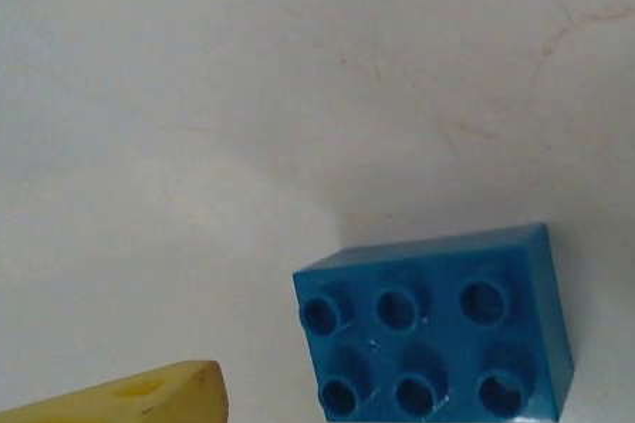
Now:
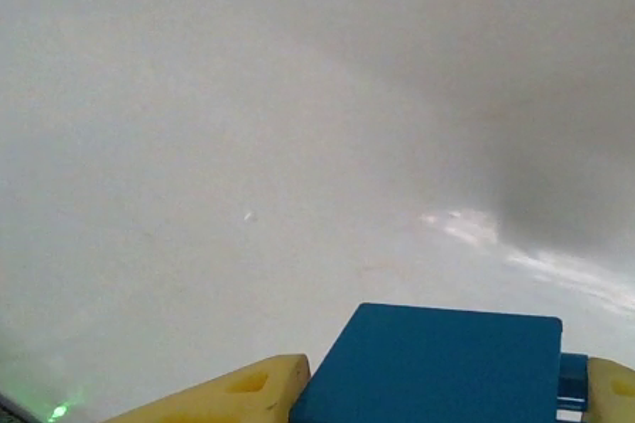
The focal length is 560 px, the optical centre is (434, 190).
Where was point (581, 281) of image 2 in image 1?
out of view
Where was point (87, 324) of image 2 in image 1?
out of view
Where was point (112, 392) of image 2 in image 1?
out of view
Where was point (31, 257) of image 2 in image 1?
out of view
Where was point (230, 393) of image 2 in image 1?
on the gripper
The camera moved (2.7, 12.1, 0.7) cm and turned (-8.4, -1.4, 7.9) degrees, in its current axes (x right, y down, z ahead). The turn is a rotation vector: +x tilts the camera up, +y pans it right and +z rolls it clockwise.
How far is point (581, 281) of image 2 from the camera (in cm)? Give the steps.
In image 1: out of view, so can't triangulate
Depth by eye ~ 14.2 cm
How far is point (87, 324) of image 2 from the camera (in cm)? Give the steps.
In image 1: out of view, so can't triangulate
Depth by eye ~ 22.6 cm
